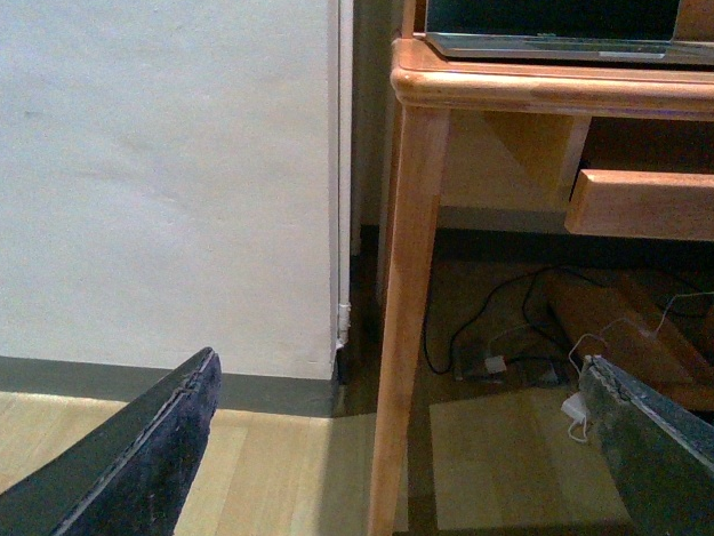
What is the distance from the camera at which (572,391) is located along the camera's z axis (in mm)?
1077

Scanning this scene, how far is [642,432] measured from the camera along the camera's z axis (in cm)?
8.1

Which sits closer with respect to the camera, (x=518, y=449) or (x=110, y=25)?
(x=110, y=25)

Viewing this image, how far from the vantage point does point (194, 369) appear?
8.8 cm

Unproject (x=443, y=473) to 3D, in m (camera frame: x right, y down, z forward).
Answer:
(0.170, 0.402, 0.883)

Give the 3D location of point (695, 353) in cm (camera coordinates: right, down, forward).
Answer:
(79.5, 20.1, 105.6)

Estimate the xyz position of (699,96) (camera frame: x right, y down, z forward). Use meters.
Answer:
(0.242, -0.121, 0.319)

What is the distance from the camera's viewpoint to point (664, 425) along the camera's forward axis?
7.6 centimetres

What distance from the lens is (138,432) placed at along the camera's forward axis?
0.234 feet

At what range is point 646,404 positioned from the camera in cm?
8.1

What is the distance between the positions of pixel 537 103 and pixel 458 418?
813 mm

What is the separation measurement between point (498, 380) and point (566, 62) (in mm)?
872

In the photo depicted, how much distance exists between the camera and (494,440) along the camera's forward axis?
3.127 feet

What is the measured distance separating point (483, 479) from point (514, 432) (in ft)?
0.479

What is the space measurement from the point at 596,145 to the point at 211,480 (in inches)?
33.27

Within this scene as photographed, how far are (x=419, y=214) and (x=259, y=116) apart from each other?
0.369 metres

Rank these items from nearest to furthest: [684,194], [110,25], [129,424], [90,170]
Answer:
[129,424] → [684,194] → [110,25] → [90,170]

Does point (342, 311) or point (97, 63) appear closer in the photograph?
point (97, 63)

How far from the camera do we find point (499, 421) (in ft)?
3.274

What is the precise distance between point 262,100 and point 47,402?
0.840m

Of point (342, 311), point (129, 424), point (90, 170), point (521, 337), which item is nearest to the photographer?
point (129, 424)

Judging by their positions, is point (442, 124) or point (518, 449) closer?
point (442, 124)

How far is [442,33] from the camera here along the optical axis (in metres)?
0.554
